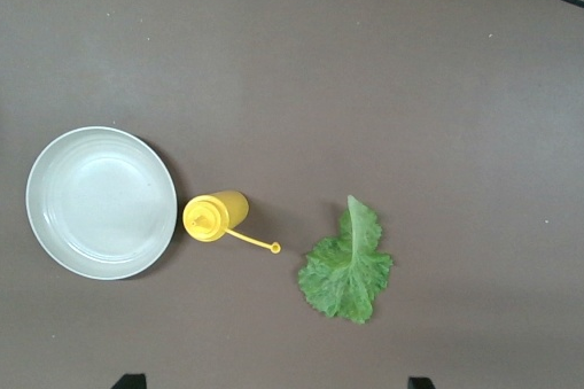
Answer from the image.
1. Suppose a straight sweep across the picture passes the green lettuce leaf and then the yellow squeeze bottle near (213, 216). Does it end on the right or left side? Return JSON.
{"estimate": "left"}
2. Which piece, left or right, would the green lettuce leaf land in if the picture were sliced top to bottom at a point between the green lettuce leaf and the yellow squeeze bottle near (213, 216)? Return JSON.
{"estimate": "right"}
